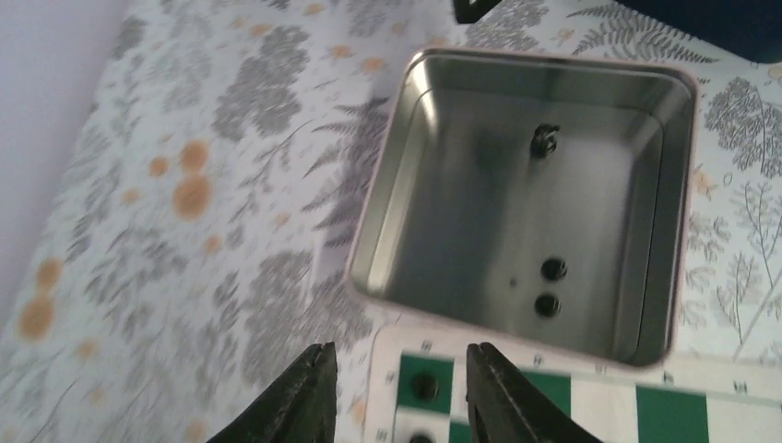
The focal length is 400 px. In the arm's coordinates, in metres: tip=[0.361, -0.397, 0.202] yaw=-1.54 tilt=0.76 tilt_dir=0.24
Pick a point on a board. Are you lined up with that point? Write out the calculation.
Board: at (696, 401)
Going straight down, the gripper lands at: (457, 352)
Gap right in the image ≈ 0.139 m
Gap up in the image ≈ -0.028 m
Image right, in the arm's axes = (cos(yaw), sin(yaw)) = (cos(-1.54), sin(-1.54)) = (0.031, -1.000)
Image up, in the arm's axes = (-sin(yaw), cos(yaw)) = (1.000, 0.031)
Move = gap right · image right + gap up · image up = 0.139 · (0.031, -1.000) + (-0.028) · (1.000, 0.031) = (-0.024, -0.140) m
Goal = tip + move = (0.361, -0.397) + (-0.024, -0.140) = (0.337, -0.537) m
Length of the move = √((-0.024)² + (-0.140)²) = 0.142 m
Lined up (within 0.02 m)? 0.142 ≥ 0.02, so no
